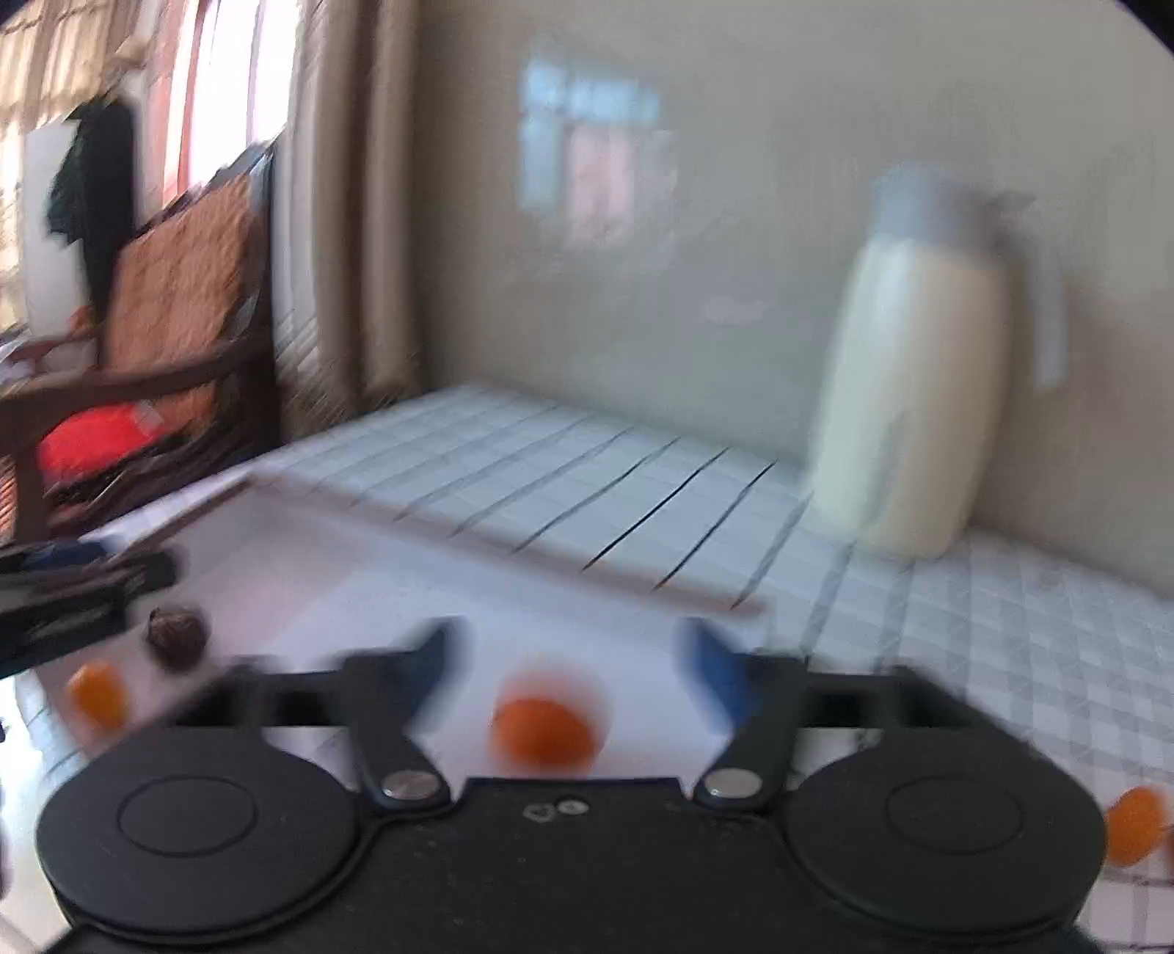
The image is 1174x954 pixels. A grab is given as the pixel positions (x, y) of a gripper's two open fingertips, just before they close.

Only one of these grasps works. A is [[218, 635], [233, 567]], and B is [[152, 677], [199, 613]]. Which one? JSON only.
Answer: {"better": "B", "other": "finger_hits_object"}

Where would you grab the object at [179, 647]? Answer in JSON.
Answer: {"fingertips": [[131, 645], [233, 637]]}

